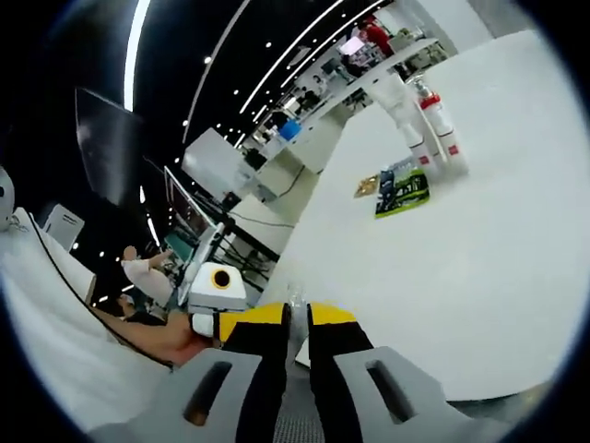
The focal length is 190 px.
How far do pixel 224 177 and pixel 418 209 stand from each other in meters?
4.607

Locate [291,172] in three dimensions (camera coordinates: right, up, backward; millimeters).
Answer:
(-104, 915, -3835)

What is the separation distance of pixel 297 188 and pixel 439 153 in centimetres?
326.8

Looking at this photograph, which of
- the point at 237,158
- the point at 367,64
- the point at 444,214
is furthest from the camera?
the point at 237,158

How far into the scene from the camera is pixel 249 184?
4.390 metres

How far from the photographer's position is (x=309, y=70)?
4420mm

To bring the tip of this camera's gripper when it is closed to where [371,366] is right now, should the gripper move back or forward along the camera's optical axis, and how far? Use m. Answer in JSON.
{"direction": "back", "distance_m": 0.076}

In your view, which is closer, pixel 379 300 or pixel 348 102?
pixel 379 300

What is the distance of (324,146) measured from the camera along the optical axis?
2.718 meters

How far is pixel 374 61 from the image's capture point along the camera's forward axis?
9.684 feet

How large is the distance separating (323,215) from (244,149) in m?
5.303

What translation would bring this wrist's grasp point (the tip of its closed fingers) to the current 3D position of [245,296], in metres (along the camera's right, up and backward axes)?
(-0.081, -0.053, -0.117)

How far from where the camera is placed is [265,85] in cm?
477.1

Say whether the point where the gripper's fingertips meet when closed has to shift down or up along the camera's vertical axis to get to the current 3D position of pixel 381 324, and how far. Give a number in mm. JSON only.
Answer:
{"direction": "down", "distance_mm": 79}

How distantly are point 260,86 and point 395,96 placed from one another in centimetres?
571.8

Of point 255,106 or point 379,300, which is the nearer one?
point 379,300

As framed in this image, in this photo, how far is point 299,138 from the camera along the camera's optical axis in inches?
109.11

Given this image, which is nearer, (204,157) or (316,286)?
(316,286)

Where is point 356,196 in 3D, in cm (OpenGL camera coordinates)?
(14.3, 5.2, -45.4)

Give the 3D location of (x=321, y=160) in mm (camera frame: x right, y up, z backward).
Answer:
(377, 894, -2919)

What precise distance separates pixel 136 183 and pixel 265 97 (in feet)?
14.080

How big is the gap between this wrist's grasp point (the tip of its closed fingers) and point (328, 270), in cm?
23.9

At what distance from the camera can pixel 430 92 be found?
0.621 feet

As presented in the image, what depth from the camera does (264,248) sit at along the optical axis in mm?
775

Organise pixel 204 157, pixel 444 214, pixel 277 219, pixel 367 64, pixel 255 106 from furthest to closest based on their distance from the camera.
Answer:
pixel 255 106
pixel 204 157
pixel 367 64
pixel 277 219
pixel 444 214

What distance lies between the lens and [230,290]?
23.4 cm

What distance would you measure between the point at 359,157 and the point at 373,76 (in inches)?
84.32
